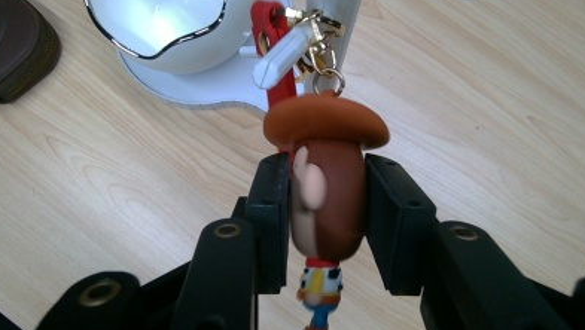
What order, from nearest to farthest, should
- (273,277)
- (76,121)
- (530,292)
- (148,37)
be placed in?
(530,292)
(273,277)
(148,37)
(76,121)

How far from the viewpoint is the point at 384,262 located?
83mm

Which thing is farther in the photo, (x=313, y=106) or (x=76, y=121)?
(x=76, y=121)

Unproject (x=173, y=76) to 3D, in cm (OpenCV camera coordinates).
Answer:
(-10.7, -8.0, 29.6)

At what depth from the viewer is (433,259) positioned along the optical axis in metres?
0.071

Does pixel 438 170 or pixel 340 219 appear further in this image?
pixel 438 170

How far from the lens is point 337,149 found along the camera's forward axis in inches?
3.77

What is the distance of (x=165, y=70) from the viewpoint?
0.833 ft

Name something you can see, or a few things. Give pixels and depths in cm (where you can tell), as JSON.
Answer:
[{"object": "shiny silver-rimmed bowl", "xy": [157, 20], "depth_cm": 29.5}, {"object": "cowboy figure keychain", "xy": [323, 192], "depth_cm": 8.9}, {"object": "white peg", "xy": [283, 58]}]

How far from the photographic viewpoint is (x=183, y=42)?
220mm

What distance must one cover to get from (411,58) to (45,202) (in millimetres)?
366

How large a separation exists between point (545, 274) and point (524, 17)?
252 mm

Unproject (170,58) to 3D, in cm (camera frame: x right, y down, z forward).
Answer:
(-8.7, -7.6, 23.3)

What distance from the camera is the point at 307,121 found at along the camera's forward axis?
3.73 inches

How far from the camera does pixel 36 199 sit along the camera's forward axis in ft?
0.967

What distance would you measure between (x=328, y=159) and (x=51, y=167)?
1.015ft

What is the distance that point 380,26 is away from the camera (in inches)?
12.49

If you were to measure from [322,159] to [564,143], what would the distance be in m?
0.329
